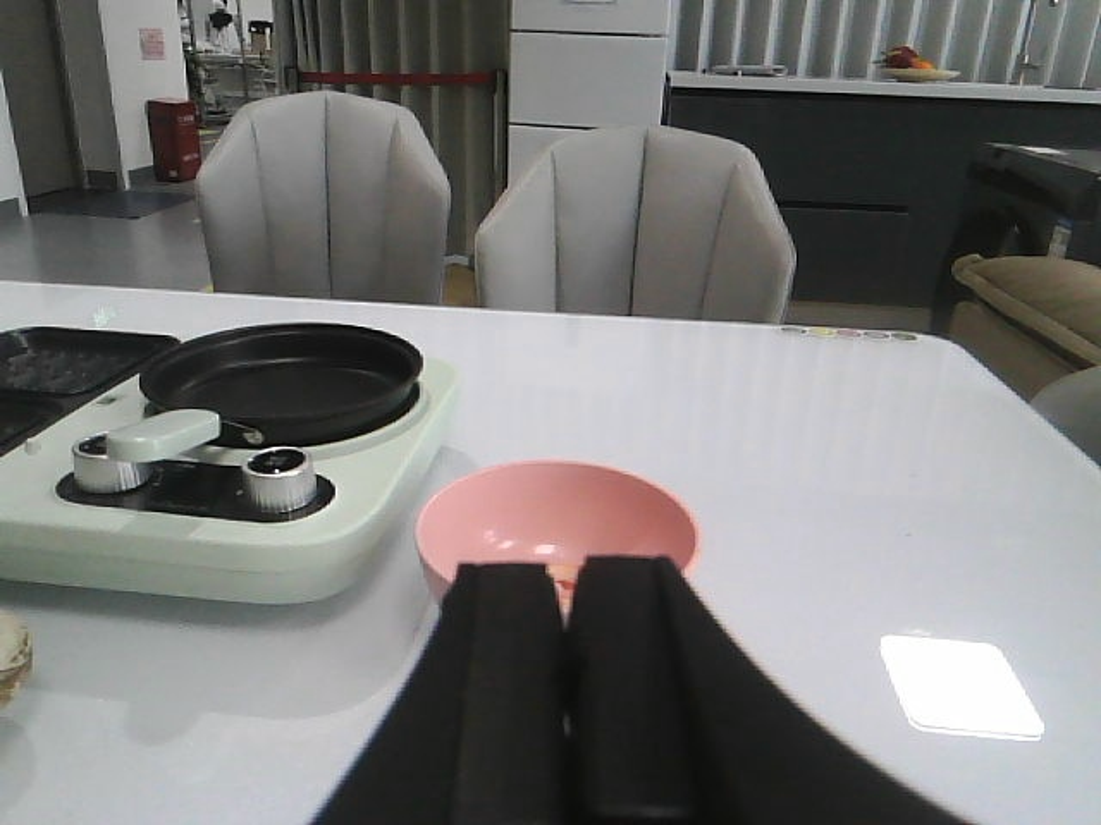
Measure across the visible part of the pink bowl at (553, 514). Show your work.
Real size ~ 12.9 cm
Edges: (417, 525), (697, 540)
Apparent size = sqrt((697 - 417)**2 + (540 - 525)**2) = 280 px
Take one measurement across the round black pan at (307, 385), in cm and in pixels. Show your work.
Real size ~ 15.5 cm
Edges: (140, 385), (415, 385)
Apparent size = 415 - 140 = 275 px
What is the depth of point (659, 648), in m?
0.089
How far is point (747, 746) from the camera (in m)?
0.074
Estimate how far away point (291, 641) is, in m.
0.401
